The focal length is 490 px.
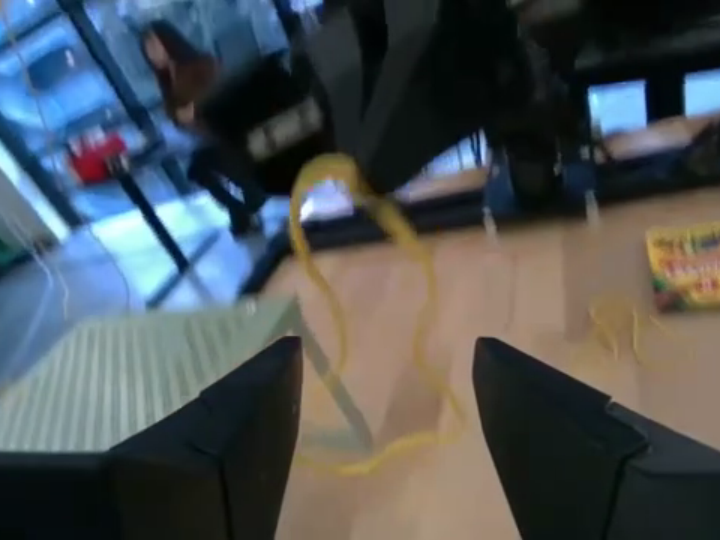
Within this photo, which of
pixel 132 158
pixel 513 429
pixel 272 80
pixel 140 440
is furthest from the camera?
pixel 132 158

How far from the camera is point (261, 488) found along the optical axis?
7.2 centimetres

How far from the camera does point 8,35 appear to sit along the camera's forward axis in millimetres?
3560

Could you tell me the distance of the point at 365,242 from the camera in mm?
664

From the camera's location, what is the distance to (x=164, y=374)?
0.303 metres

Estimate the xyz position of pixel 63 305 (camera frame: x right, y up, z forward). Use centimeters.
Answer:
(-203.9, -24.2, 324.2)

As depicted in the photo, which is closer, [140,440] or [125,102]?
[140,440]

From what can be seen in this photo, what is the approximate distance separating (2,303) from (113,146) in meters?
2.296

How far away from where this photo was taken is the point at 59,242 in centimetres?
450.6

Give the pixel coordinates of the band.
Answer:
(353, 255)

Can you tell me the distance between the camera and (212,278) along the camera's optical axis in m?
2.741

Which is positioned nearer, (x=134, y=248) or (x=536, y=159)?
(x=536, y=159)

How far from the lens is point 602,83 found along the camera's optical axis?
2.407ft

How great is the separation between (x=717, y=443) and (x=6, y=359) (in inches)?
139.72

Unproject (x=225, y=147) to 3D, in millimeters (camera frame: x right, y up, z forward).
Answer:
(-60, 54, 215)

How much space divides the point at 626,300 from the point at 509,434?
383mm

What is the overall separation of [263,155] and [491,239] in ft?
1.297

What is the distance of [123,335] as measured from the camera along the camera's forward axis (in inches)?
14.53
